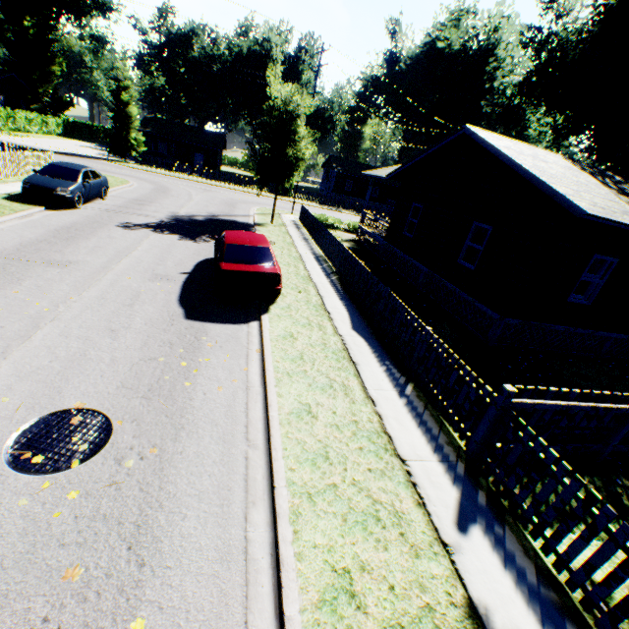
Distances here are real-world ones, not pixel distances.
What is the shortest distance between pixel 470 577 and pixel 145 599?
356 centimetres

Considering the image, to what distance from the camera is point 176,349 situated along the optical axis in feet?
21.7

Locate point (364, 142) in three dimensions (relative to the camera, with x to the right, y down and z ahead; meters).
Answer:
(11.89, -41.30, 75.31)

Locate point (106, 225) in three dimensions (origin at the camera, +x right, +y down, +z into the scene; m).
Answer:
(-8.69, -3.72, 13.15)

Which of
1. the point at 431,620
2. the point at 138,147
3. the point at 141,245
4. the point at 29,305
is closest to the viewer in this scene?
the point at 431,620

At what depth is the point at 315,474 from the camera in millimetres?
4531

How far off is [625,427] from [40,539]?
9085 millimetres

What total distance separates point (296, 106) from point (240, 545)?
791 inches

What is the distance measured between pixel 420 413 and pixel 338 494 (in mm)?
2744

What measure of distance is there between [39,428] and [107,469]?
4.09ft

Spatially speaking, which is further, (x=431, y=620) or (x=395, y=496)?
(x=395, y=496)

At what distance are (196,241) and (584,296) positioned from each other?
20.6m

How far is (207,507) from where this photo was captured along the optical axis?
12.8ft

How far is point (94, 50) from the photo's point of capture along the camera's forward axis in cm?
7638

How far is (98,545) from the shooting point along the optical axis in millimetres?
3301

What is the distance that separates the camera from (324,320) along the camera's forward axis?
923 centimetres

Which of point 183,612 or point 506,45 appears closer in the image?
point 183,612

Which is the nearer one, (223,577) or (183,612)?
(183,612)

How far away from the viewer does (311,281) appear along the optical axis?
39.9 ft

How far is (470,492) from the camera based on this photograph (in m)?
4.84

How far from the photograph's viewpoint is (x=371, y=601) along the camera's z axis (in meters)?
3.30

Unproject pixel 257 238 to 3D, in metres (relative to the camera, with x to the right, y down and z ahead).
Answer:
(-1.79, -2.37, 9.80)

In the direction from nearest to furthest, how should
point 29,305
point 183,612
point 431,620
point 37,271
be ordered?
point 183,612
point 431,620
point 29,305
point 37,271
